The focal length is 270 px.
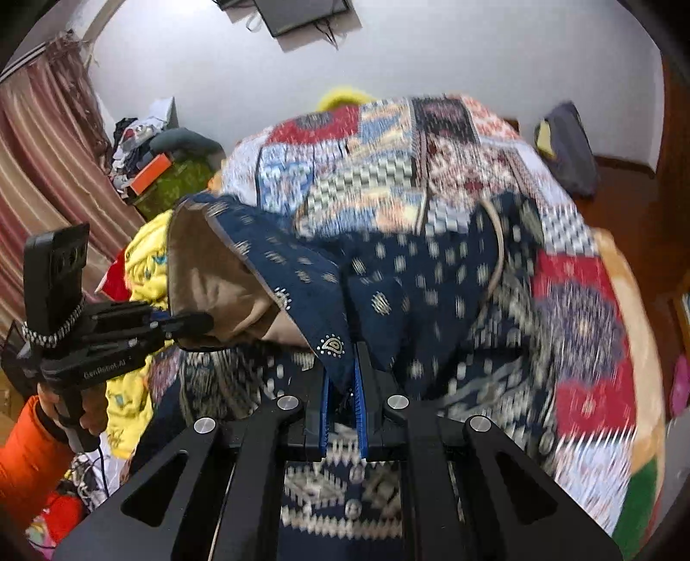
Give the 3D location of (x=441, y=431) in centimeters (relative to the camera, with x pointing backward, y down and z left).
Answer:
(-6.7, 4.3, -3.2)

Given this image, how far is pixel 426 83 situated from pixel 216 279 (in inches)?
52.45

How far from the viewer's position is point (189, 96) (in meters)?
1.124

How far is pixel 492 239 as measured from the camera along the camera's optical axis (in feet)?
0.640

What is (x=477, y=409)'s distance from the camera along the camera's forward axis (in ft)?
0.534

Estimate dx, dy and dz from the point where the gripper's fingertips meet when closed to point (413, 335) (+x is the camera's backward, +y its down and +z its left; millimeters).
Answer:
(-64, -1, -57)

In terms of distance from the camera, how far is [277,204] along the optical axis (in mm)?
569

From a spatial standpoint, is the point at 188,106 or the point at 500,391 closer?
the point at 500,391

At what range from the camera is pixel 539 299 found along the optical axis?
0.204 m

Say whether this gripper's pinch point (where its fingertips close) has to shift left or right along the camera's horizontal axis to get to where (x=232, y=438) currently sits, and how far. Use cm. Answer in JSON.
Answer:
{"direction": "left", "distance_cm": 3.2}

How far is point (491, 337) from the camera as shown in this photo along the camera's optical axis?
185 mm

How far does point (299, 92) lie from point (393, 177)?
43.83 inches

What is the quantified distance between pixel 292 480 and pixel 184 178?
167.0 centimetres

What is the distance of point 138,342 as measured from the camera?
0.420ft

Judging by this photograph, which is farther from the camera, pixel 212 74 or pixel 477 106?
pixel 212 74

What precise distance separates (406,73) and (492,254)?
48.96 inches

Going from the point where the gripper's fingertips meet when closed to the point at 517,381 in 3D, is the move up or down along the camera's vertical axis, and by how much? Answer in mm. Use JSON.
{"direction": "down", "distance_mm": 36}

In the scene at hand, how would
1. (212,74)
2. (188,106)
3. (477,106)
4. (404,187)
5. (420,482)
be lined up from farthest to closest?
(188,106)
(212,74)
(477,106)
(404,187)
(420,482)

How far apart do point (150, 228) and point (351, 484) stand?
0.712 m

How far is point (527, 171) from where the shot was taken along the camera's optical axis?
1.169 feet

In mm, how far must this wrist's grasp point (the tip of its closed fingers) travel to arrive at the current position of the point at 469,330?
122

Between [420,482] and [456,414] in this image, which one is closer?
[420,482]

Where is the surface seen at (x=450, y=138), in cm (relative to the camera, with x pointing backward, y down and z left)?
(-44.0, -30.1, -23.0)

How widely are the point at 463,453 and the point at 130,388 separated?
575 millimetres

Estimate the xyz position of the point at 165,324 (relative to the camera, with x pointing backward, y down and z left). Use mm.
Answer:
(-152, 24, 115)

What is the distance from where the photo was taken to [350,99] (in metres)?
1.098

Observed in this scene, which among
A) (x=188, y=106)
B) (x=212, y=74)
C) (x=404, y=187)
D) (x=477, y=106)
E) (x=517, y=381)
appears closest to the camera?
(x=517, y=381)
